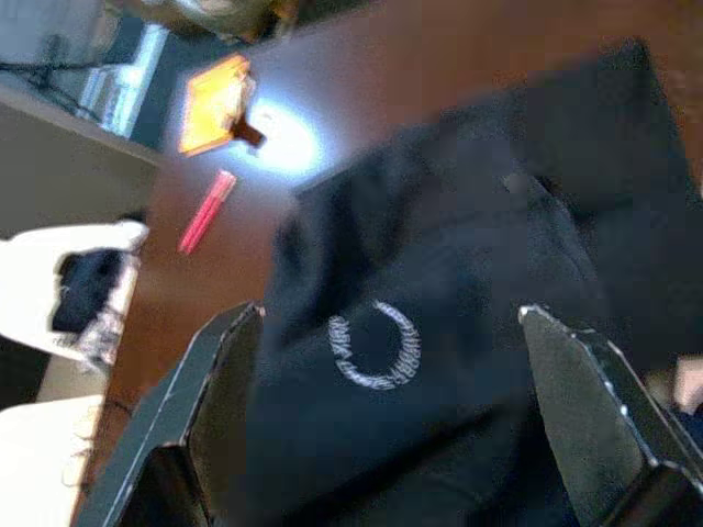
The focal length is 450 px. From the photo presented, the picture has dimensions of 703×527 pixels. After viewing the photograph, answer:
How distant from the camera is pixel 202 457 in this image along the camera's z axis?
0.072m

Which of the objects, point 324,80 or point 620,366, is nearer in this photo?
point 620,366

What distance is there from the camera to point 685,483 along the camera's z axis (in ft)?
0.204

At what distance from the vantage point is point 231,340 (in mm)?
88

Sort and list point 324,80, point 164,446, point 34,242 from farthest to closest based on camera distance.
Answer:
point 34,242, point 324,80, point 164,446

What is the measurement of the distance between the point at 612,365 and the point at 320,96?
0.521 meters

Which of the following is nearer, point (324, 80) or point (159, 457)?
point (159, 457)

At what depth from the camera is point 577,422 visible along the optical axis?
0.274 feet

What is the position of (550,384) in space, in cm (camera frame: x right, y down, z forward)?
(4.3, 2.7, 9.6)

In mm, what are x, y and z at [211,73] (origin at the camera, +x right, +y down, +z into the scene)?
(-222, -295, 702)

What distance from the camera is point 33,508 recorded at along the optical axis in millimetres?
764

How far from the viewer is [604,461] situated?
0.243ft

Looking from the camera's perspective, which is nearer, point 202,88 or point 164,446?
point 164,446

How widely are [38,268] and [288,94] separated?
2.576ft

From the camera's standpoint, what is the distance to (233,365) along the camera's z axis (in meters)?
0.089

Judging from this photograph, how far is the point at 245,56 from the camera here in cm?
66.1

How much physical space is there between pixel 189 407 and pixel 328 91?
0.515 metres

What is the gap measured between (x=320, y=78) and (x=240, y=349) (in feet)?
1.698

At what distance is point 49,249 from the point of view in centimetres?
101.3

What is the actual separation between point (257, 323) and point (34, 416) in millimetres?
883

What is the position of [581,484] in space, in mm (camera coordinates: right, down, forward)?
(42, 41, 81)

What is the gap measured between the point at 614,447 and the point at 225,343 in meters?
0.070

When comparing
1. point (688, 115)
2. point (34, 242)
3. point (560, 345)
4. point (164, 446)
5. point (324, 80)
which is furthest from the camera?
point (34, 242)
